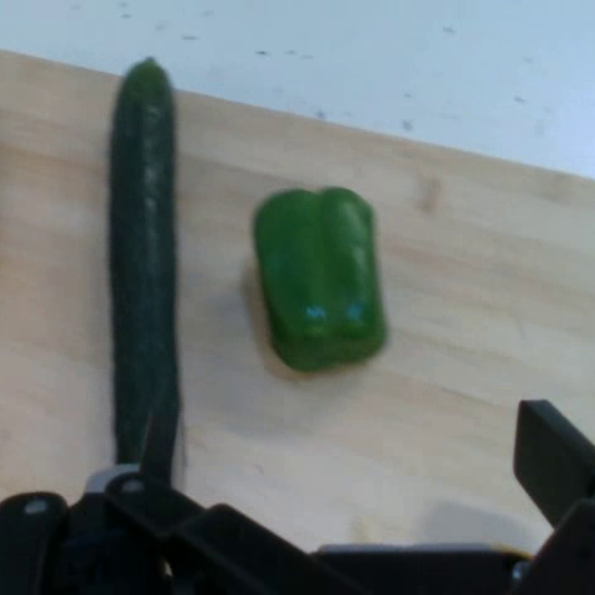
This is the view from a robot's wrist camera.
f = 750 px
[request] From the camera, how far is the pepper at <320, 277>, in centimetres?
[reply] about 35.4 cm
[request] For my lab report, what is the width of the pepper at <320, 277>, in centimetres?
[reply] about 5.5 cm
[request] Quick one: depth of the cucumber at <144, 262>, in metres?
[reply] about 0.400 m
